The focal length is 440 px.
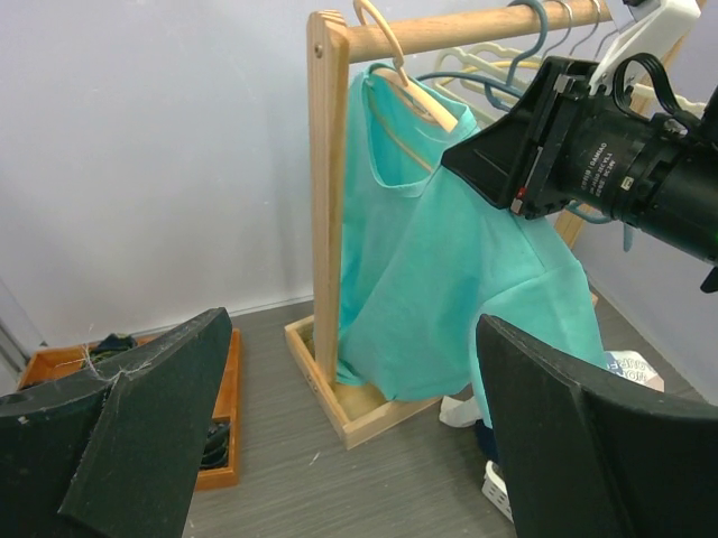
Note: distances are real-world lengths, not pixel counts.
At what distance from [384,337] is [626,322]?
2.046 feet

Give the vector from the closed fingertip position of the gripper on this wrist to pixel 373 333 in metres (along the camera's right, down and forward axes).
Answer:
(0.019, 0.061, 0.398)

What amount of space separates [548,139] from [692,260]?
0.733 meters

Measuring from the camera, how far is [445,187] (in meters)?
0.373

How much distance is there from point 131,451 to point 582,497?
86mm

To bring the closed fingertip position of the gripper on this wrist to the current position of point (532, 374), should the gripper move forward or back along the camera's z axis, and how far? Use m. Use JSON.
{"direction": "back", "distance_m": 0.046}

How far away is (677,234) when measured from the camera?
236 millimetres

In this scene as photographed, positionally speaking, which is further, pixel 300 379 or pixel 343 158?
pixel 300 379

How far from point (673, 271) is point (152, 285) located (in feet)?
3.236

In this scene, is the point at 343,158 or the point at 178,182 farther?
the point at 178,182

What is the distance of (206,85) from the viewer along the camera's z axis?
611 millimetres

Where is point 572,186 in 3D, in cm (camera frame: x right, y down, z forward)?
(13.4, -5.3, 27.4)

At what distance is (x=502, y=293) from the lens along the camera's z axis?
348 millimetres

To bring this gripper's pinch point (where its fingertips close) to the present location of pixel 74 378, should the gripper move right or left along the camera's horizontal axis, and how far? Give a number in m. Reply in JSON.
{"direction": "left", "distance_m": 0.055}

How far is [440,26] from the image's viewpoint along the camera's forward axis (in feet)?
1.272

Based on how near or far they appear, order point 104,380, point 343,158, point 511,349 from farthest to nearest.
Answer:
1. point 343,158
2. point 511,349
3. point 104,380

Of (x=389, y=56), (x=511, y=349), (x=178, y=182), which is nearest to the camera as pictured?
(x=511, y=349)

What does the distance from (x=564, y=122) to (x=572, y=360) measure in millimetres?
202

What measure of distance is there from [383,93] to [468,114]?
0.337 feet

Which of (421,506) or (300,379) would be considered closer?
(421,506)

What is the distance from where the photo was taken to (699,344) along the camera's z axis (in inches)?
32.04

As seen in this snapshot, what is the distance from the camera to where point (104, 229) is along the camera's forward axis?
700 millimetres

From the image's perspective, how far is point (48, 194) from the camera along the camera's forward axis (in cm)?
63.7

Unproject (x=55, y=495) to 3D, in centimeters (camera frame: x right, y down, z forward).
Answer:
(-4.6, 3.4, 6.5)

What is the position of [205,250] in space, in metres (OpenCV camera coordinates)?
(-0.275, -0.037, 0.787)

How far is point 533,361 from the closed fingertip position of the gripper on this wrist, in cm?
6.4

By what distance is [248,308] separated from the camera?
89.5 cm
